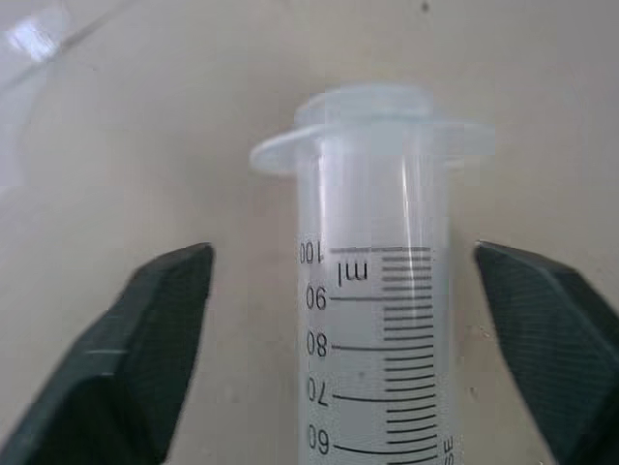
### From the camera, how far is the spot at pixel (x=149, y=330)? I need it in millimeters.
63 mm.

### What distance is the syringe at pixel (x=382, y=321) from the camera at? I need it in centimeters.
8.2 cm.

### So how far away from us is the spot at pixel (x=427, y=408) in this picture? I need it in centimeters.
8.0 cm.

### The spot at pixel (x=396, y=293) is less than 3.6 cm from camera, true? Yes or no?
No.

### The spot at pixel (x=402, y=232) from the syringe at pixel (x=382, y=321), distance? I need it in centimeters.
2.0 cm.

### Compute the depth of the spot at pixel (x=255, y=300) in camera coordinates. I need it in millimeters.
93 mm.

